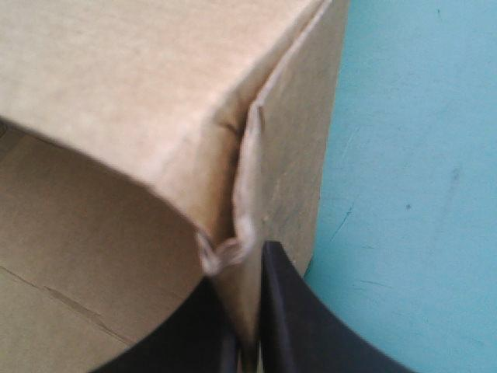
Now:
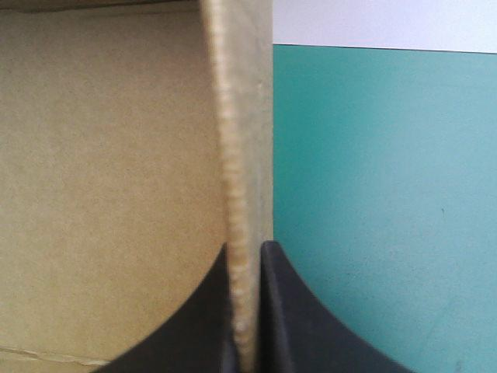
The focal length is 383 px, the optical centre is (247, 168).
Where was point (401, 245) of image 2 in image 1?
[392, 50]
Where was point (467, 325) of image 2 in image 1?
[478, 129]
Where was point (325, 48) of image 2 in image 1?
out of view
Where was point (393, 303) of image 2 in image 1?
[379, 113]
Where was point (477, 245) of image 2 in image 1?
[491, 43]
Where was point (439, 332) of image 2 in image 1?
[439, 140]
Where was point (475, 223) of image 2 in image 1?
[488, 20]
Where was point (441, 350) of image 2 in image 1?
[442, 159]
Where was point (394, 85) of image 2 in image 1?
out of view
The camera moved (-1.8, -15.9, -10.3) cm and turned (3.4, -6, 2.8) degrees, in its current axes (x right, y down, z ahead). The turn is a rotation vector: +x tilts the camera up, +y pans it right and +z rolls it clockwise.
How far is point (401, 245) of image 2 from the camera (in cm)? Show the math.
In image 1: (392, 50)
Lens distortion: small
Without the rotation = (392, 50) rotated by (-3.4, 6, -2.8) degrees = (431, 62)
Shift in y = 62 - 245 = -183 px
Pixels from centre = 62 - 168 = -106 px
Depth = (focal length · move down - pixels from centre · move ahead) / shift = (383 · (-15.9) - (-106) · (-10.3)) / (-183) = (-6089.7 - 1091.8) / (-183) = -7181.5 / (-183) = 39.2 cm
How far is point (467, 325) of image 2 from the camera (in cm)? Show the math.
In image 1: (478, 129)
Lens distortion: small
Without the rotation = (478, 129) rotated by (-3.4, 6, -2.8) degrees = (533, 137)
Shift in y = 137 - 325 = -188 px
Pixels from centre = 137 - 168 = -31 px
Depth = (focal length · move down - pixels from centre · move ahead) / shift = (383 · (-15.9) - (-31) · (-10.3)) / (-188) = (-6089.7 - 319.3) / (-188) = -6409 / (-188) = 34.1 cm
